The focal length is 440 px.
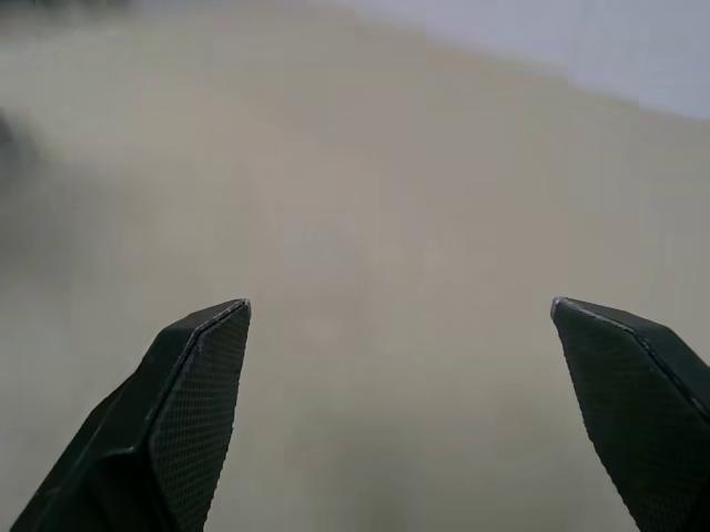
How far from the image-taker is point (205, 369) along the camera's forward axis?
74 millimetres

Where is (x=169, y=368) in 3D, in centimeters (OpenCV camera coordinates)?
(-2.7, 1.6, 6.6)

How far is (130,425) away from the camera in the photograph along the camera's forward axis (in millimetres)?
58

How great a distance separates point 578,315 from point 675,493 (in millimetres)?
35

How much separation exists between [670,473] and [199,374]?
0.073 m

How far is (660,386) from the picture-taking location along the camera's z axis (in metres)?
0.065

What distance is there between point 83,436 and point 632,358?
0.276 ft

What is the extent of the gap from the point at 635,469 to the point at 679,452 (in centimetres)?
1.2

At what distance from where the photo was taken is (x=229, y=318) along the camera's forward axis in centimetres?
8.8

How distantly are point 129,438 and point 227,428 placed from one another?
3.0cm

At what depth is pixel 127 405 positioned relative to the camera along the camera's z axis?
6.1cm

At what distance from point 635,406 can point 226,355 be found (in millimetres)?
73

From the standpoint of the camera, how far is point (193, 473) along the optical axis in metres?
0.068

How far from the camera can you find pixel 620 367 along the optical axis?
0.245ft

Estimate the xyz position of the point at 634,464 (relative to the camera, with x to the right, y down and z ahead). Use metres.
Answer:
(0.047, 0.033, 0.071)

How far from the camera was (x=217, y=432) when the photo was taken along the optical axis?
7.9 centimetres

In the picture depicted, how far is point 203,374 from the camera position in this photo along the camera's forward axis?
0.073 metres

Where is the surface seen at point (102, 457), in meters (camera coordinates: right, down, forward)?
(-0.031, 0.024, 0.055)
